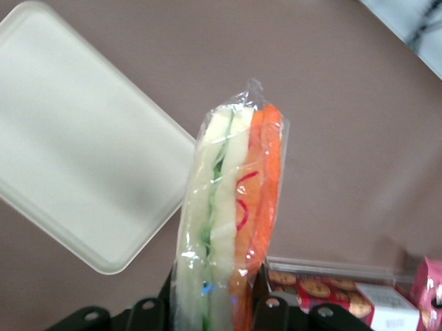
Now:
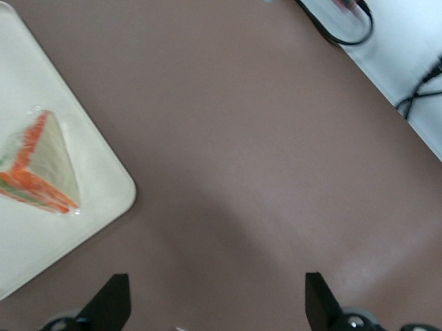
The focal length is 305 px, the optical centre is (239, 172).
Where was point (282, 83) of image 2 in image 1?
[313, 39]
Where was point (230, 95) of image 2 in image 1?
[270, 58]
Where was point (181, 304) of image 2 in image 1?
hidden
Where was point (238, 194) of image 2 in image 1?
[294, 142]
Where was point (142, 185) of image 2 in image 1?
hidden
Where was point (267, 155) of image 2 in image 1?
[311, 105]
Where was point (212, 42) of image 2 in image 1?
[245, 10]
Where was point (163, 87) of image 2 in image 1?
[211, 61]
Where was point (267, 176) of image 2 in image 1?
[315, 122]
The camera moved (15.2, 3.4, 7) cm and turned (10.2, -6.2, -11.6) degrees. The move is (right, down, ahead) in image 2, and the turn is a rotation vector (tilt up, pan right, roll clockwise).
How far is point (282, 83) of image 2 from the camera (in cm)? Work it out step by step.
Match in image 1: (313, 39)
Lens distortion: small
Without the rotation = (313, 39) rotated by (-10.2, 6.2, 11.6) degrees = (363, 116)
Shift in x = 363 - 282 = 81 px
Pixels from centre = 363 - 239 = 124 px
Depth = (focal length · move right - pixels from centre · move ahead) / shift = (305 · 15.2 - 124 · 7) / 81 = (4636 - 868) / 81 = 3768 / 81 = 46.5 cm
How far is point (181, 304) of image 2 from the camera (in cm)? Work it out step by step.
Match in image 1: hidden, so can't triangulate
Depth by eye ≈ 42.6 cm
